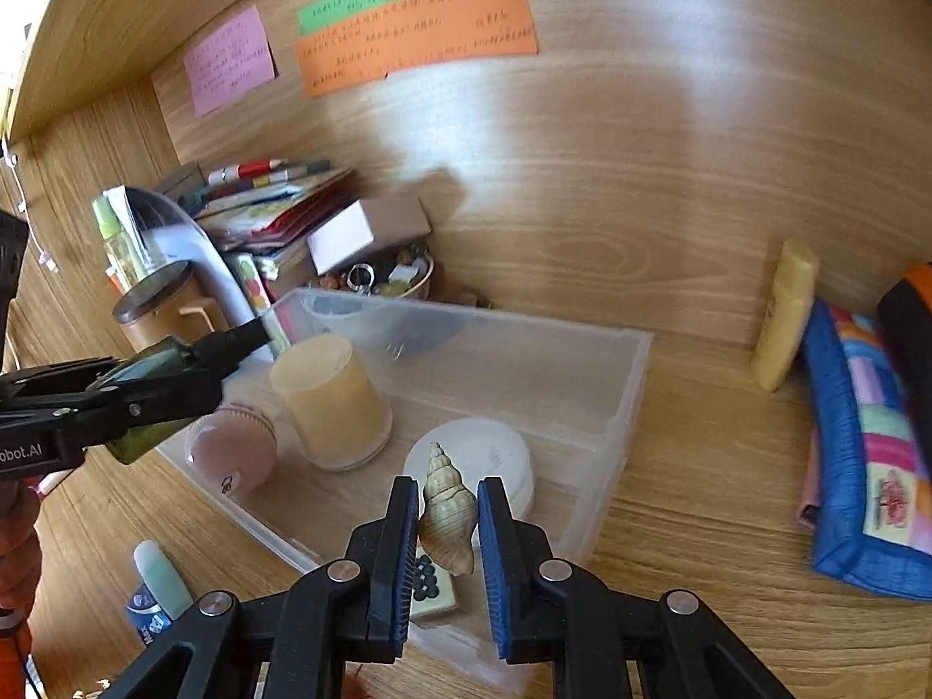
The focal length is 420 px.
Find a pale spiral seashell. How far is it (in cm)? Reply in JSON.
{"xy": [447, 523], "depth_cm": 11.5}
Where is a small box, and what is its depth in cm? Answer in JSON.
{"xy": [372, 225], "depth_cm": 27.9}
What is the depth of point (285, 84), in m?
0.29
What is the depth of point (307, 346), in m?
0.25
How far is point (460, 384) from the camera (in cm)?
27.3
